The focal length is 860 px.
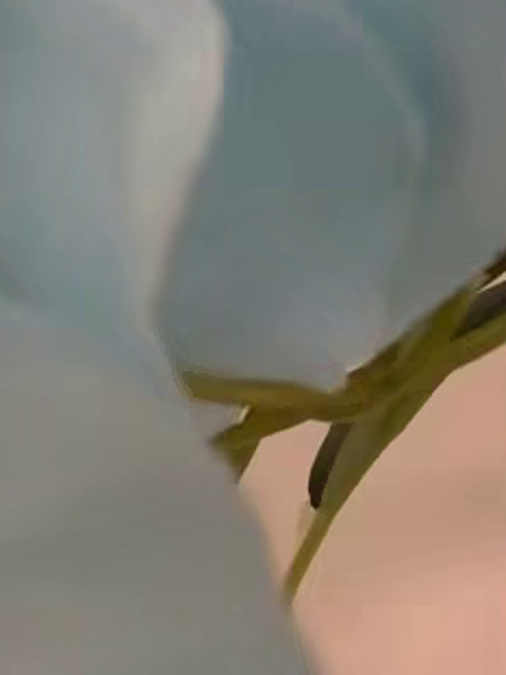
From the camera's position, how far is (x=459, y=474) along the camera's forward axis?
208 mm

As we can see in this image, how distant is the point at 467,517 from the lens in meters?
0.21

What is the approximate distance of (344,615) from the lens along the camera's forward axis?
0.688ft

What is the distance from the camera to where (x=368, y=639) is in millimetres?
209

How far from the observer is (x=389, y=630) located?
0.21 metres

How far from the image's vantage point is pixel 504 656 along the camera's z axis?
0.669ft

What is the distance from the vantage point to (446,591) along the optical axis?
20.7 centimetres

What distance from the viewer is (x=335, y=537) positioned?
0.21 meters

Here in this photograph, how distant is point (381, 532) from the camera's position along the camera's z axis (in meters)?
0.21
